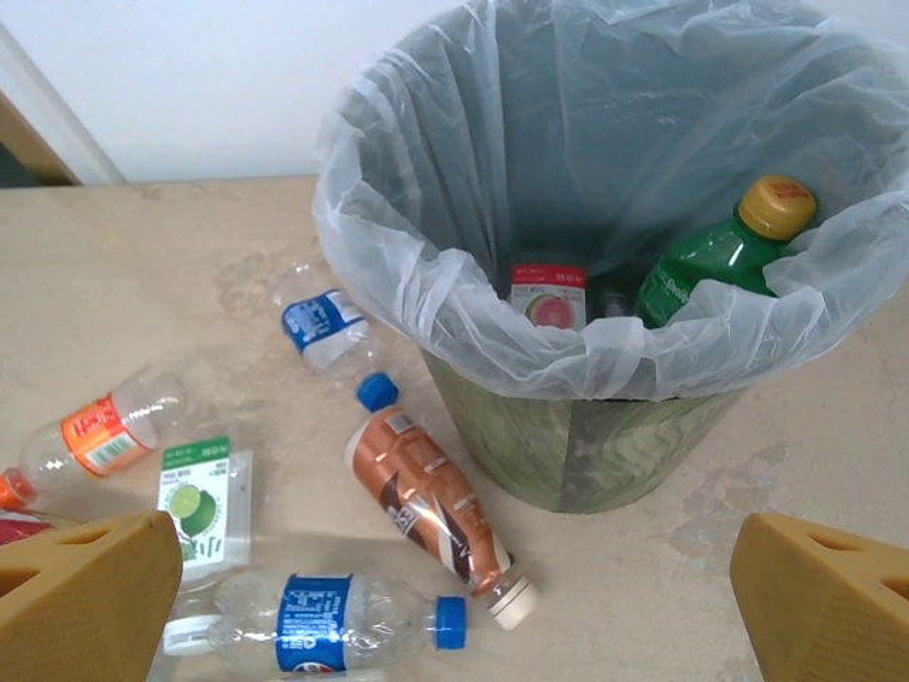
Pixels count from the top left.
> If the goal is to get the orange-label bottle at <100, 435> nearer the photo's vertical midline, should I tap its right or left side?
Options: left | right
left
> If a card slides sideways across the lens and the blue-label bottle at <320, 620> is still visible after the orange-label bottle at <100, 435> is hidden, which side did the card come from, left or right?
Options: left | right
left
